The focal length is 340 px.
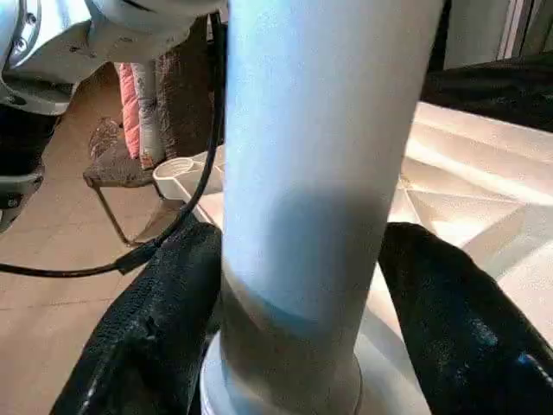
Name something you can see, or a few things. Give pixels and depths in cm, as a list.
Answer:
- corner socket (285, 389): 9.3 cm

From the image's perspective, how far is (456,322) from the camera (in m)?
0.07

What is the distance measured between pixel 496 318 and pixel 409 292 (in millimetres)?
22

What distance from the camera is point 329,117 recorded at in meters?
0.06

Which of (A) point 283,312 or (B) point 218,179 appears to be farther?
(B) point 218,179

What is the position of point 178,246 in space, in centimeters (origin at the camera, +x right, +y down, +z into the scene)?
(-2.3, 0.9, 8.1)

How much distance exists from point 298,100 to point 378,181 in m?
0.02

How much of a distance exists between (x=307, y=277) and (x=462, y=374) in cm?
3.5

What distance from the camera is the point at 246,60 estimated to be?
0.06m

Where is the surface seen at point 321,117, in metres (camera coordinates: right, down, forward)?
(0.008, -0.017, 0.062)

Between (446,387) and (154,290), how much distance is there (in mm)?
62

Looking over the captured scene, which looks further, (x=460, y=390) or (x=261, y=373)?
(x=261, y=373)

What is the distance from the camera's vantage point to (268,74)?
61mm

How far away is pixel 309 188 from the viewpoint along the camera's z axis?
67 mm

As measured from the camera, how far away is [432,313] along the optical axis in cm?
7.3

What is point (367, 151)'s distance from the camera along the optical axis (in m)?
0.07

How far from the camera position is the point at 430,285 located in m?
0.07
